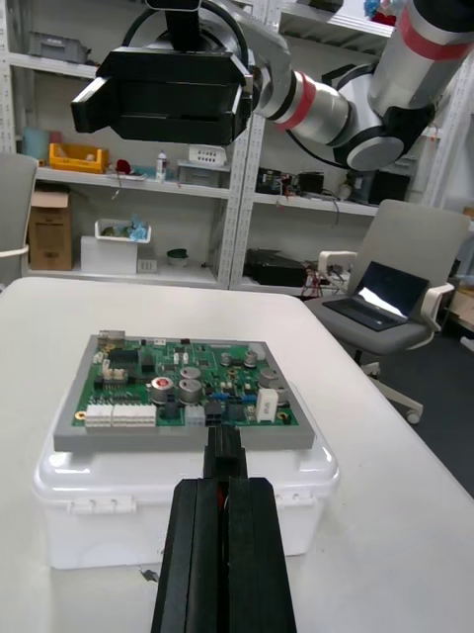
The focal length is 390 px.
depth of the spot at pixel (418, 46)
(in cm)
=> approximately 37.2 centimetres
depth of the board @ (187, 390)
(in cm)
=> approximately 31.2 centimetres
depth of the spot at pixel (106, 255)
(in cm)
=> approximately 276.5 centimetres
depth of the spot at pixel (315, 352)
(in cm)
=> approximately 79.7 centimetres
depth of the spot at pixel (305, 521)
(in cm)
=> approximately 33.8 centimetres
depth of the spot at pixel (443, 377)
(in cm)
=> approximately 237.4 centimetres
